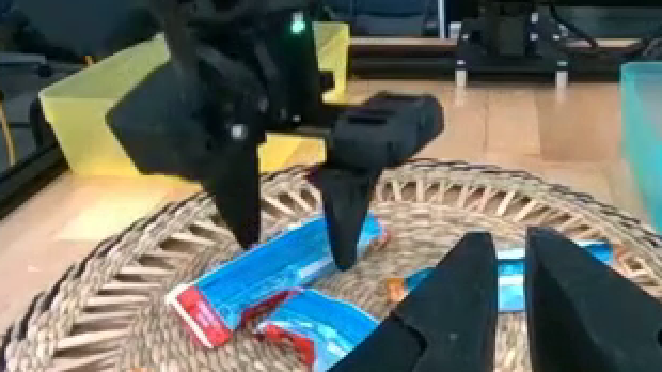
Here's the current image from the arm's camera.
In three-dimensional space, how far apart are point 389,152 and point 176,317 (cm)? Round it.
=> ~16 cm
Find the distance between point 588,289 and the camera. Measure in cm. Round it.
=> ~8 cm
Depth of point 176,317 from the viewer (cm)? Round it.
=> ~40 cm
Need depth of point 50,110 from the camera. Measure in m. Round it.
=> ~0.57 m
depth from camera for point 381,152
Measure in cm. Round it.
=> ~32 cm
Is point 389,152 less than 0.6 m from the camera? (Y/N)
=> Y
